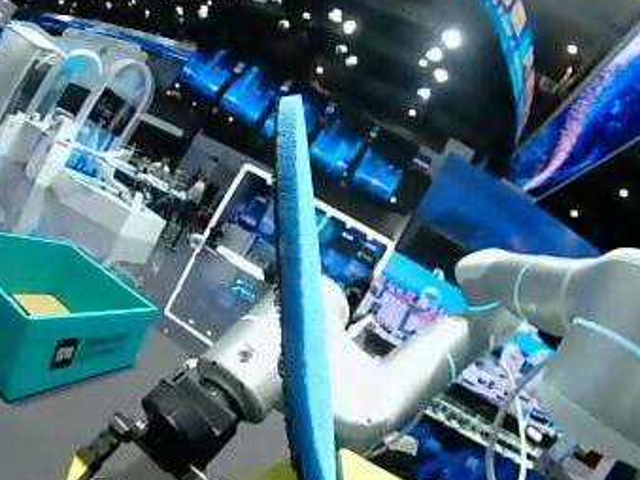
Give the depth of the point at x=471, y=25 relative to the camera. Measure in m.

Approx. 4.171 m.

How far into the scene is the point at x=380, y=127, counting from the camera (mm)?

Approx. 6750 mm.

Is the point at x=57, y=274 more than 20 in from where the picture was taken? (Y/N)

Y.

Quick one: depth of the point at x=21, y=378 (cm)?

Approx. 42.2 cm.

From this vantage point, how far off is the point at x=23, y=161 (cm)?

Approx. 438.9 cm.

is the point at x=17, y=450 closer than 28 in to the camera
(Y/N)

Y.

